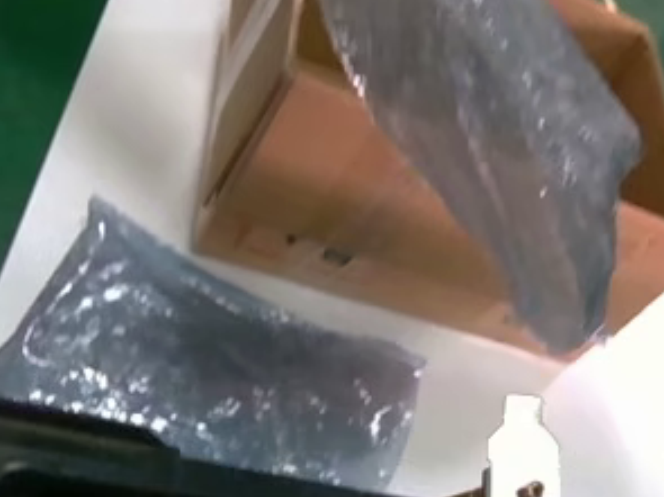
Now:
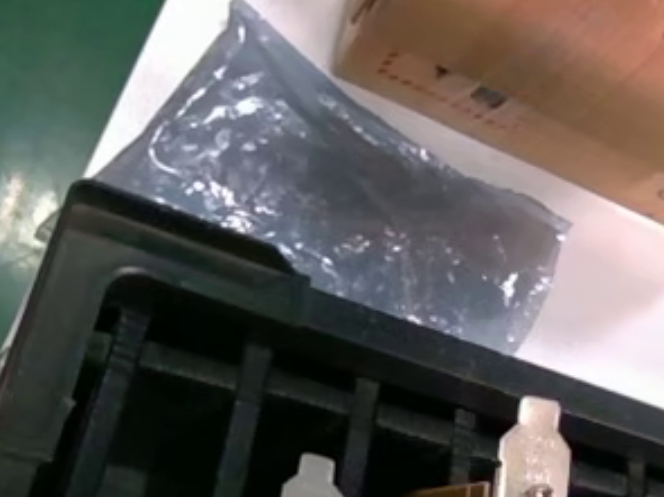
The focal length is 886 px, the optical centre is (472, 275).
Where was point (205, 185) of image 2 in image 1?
[80, 373]
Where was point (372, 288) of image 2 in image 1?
[247, 446]
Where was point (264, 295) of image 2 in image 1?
[139, 470]
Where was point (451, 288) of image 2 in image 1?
[320, 435]
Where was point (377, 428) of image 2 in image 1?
out of view
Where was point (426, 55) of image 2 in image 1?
[275, 226]
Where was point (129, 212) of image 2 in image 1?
[10, 415]
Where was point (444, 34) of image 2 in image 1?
[288, 208]
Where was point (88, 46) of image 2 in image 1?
out of view
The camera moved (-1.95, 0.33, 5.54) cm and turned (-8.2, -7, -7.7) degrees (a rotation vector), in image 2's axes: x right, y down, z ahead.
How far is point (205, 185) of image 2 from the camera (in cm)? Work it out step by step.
Same point in image 1: (80, 373)
Lens distortion: small
Without the rotation = (80, 373) rotated by (8.2, 7, 7.7) degrees = (203, 201)
Shift in y = 201 − 185 = 16 px
Pixels from centre = 201 − 275 = -74 px
Depth = (focal length × move down − pixels from centre × move ahead) ÷ shift = (886 × 0.33 − (-74) × 5.54) ÷ 16 = (292.38 − (-409.96)) ÷ 16 = 702.34 ÷ 16 = 43.9 cm
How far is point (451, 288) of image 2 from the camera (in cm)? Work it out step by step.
Same point in image 1: (320, 435)
Lens distortion: small
Without the rotation = (320, 435) rotated by (8.2, 7, 7.7) degrees = (420, 291)
Shift in x = 420 − 451 = -31 px
Pixels from centre = 420 − 472 = -52 px
Depth = (focal length × move right − pixels from centre × move ahead) ÷ shift = (886 × (-1.95) − (-52) × 5.54) ÷ (-31) = (-1727.7 − (-288.08)) ÷ (-31) = -1439.62 ÷ (-31) = 46.4 cm
